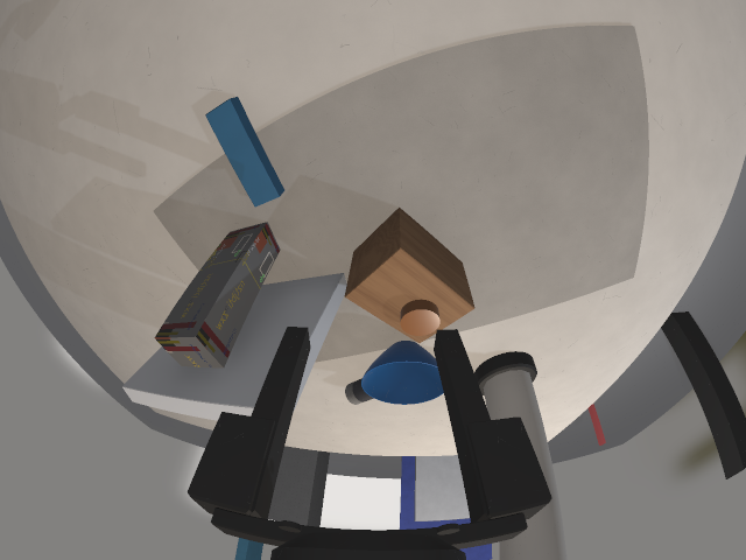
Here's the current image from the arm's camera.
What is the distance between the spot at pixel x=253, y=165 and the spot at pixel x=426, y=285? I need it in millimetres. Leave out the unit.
154
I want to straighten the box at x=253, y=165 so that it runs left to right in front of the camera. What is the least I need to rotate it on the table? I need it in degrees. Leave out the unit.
70
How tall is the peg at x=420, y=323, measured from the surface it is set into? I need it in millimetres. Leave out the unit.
10
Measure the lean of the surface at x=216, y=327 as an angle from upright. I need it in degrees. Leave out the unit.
0
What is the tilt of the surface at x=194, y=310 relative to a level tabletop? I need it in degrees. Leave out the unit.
90
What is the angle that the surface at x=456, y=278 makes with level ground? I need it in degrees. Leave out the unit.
90
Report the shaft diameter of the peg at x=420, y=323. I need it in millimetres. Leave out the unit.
29
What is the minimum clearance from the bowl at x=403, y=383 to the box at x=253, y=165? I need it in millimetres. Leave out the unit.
183
